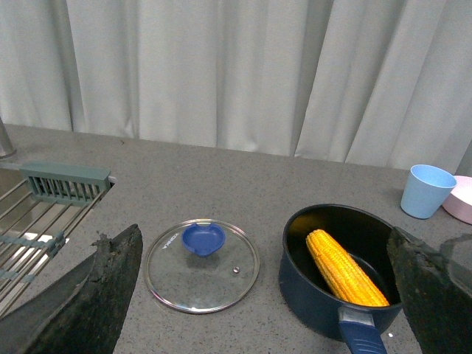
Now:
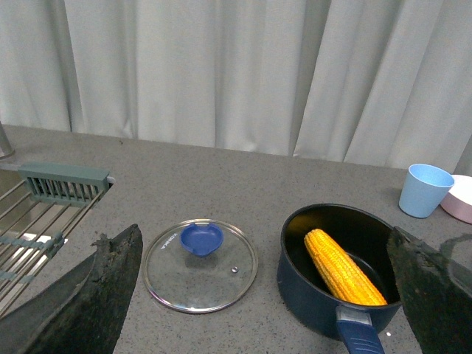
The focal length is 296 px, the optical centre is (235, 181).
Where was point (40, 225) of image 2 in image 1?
[41, 224]
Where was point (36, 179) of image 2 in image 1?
[37, 178]
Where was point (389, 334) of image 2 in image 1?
[391, 335]
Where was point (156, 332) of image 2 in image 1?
[158, 332]
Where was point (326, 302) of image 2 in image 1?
[328, 303]
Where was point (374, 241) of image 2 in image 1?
[376, 242]
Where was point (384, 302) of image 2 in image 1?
[386, 303]
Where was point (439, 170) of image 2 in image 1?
[441, 171]
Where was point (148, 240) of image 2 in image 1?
[149, 239]
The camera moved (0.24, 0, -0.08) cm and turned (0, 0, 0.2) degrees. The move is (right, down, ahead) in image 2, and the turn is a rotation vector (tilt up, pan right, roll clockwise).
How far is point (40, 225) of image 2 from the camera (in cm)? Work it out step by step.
Match in image 1: (41, 224)
Lens distortion: small
With the camera's turn undone = (41, 224) rotated by (0, 0, -0.2) degrees = (41, 225)
Parallax in x = 41 - 40 = 1 px, too small to triangulate
Estimated depth ~ 58.9 cm
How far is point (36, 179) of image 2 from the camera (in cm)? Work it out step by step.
Match in image 1: (37, 178)
Lens distortion: small
With the camera's turn undone = (37, 178) rotated by (0, 0, -0.2) degrees = (37, 179)
Parallax in x = 37 - 36 = 1 px, too small to triangulate
Estimated depth ~ 64.2 cm
